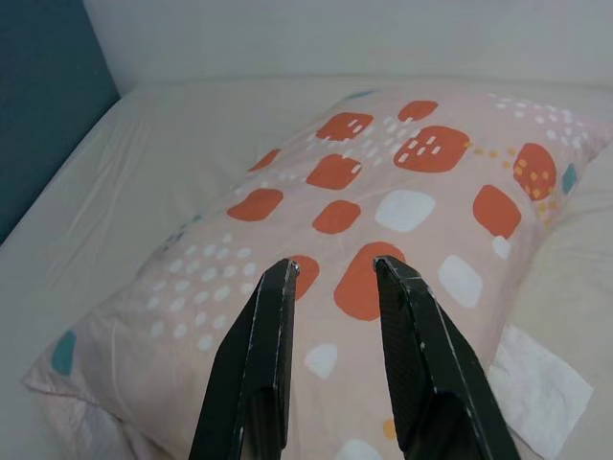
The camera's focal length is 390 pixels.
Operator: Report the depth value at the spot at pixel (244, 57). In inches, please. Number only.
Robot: 35.8
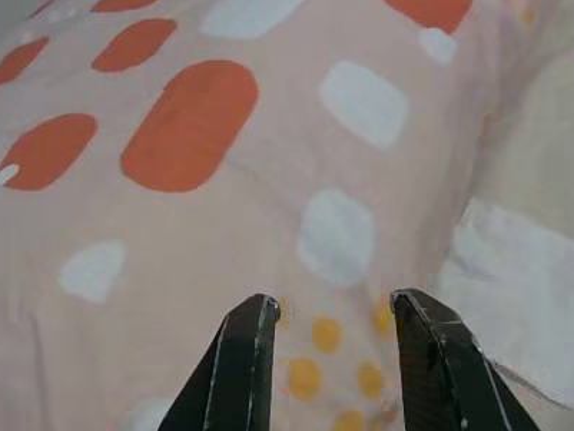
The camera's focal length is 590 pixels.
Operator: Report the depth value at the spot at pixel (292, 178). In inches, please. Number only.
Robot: 10.0
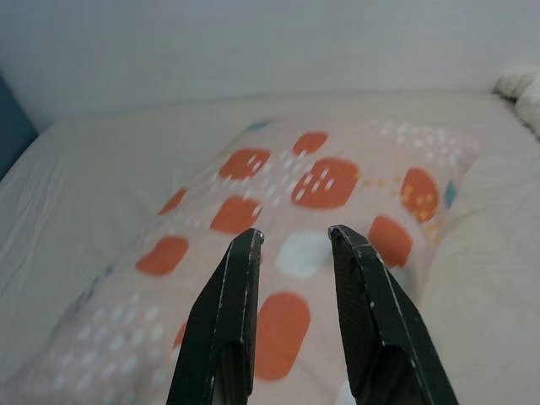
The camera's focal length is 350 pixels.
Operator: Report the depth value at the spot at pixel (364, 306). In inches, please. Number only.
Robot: 3.0
